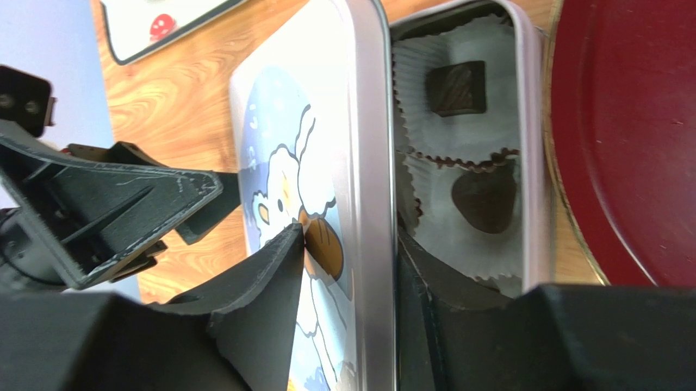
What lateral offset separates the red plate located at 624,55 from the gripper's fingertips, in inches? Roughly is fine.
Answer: 5 in right.
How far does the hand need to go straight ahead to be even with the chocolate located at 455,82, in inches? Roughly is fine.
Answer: 3 in.
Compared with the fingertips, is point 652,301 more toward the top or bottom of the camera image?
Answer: Bottom.
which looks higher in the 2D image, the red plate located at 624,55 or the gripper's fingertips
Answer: The red plate located at 624,55.
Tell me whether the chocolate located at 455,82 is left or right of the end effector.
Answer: Right.
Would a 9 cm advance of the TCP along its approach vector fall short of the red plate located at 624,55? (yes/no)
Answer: No.
